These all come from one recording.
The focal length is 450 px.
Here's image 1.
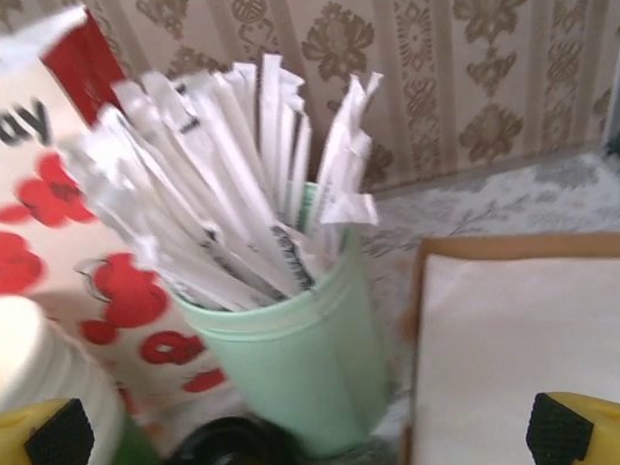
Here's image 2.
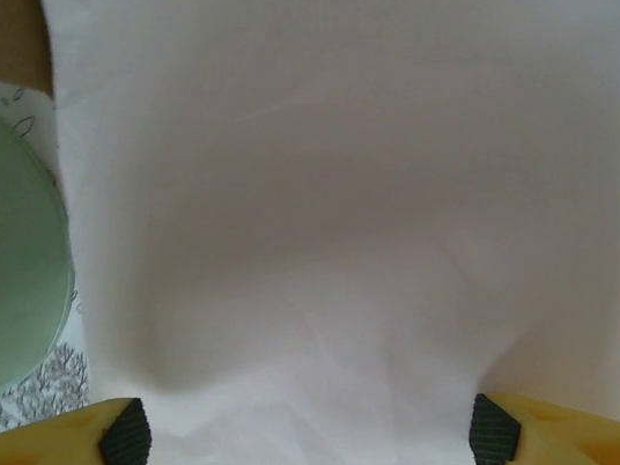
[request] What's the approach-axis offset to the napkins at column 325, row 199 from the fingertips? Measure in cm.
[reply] 1.5
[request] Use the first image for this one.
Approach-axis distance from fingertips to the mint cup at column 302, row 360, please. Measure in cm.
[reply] 11.6
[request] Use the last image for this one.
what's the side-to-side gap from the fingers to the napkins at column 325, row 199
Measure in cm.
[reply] 0.3 to the right
